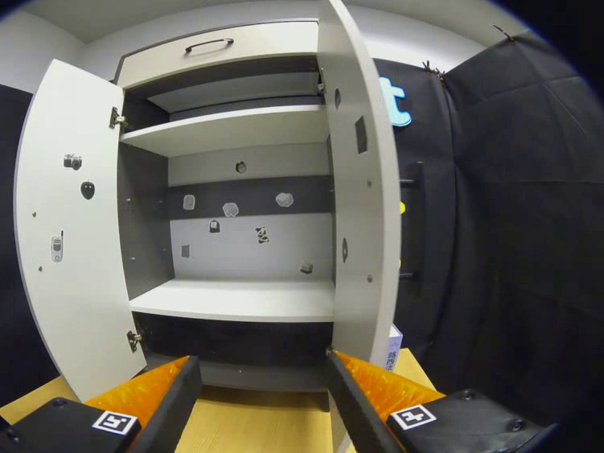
Distance from camera to pixel (450, 309) minus distance to pixel (379, 166): what is it? (Unit: meters) A rough figure will do.

0.72

Checking: how far is pixel (105, 201) from my camera right now? (Unit: meters) A rough figure will do.

0.45

What is the direct line distance between pixel (240, 155) and pixel (281, 216)? (Unit: meters) A rough figure will do.

0.25

Would pixel (194, 338) be more than 0.3 meters from the camera in this shot? Answer yes or no.

Yes.

Which is closer: pixel (83, 216), pixel (281, 216)?

pixel (83, 216)

What is the depth value of pixel (240, 155)? (Unit: meters) A rough figure will do.

0.74

